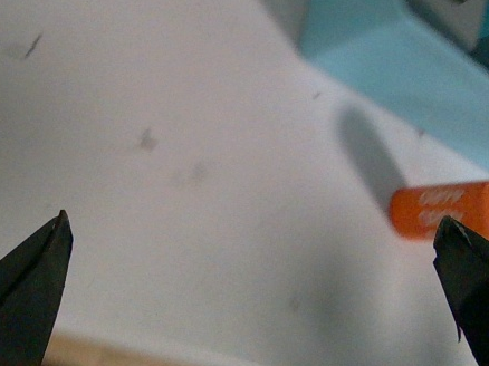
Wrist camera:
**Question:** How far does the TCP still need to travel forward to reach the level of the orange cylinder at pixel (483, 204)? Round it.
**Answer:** Approx. 16 centimetres.

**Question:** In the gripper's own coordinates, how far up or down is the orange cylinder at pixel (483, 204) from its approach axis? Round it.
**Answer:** Move the gripper 13 centimetres down.

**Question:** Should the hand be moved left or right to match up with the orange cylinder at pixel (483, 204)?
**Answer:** I'd say right.

